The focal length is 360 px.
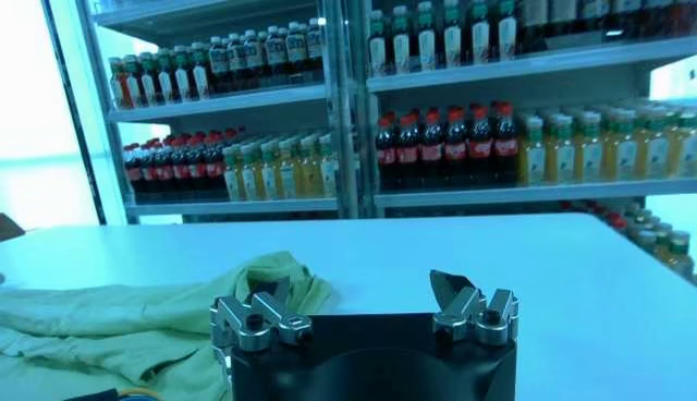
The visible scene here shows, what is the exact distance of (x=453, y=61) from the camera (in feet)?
2.293

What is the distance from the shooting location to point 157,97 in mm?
877

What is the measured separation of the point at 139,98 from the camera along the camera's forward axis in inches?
35.20

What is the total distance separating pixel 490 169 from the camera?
0.731 metres

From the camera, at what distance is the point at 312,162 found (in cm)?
77.2

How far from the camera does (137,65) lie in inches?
34.57

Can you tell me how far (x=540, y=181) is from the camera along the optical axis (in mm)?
709

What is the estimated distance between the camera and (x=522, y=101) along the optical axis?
2.932 ft
